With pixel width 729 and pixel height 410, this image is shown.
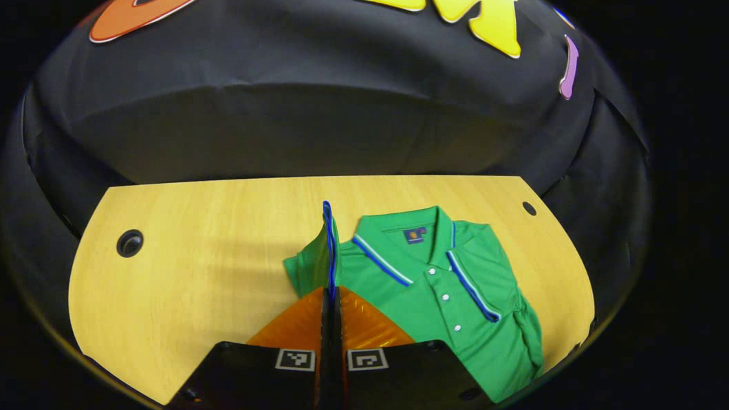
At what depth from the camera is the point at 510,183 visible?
0.55m

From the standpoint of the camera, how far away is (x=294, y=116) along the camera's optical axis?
0.879ft

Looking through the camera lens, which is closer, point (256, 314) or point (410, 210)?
point (256, 314)

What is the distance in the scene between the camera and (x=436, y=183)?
0.44m

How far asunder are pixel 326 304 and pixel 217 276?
0.16m

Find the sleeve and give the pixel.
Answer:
[329,242]

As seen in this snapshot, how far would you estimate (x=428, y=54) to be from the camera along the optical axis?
23.5 cm

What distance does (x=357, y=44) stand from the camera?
0.682 feet

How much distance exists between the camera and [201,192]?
27.4 cm

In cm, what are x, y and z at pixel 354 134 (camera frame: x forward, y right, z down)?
(32.2, -1.3, -12.3)

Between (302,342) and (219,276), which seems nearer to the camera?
(302,342)

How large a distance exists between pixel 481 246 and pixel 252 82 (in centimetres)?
42.7

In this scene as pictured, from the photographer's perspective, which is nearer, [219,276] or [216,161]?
[219,276]

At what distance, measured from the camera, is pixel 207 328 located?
0.14 m

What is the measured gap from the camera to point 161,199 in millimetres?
238

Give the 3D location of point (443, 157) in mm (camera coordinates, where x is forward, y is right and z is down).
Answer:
(423, 164, -107)

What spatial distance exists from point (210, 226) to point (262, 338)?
232 millimetres

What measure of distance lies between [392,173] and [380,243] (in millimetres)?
188
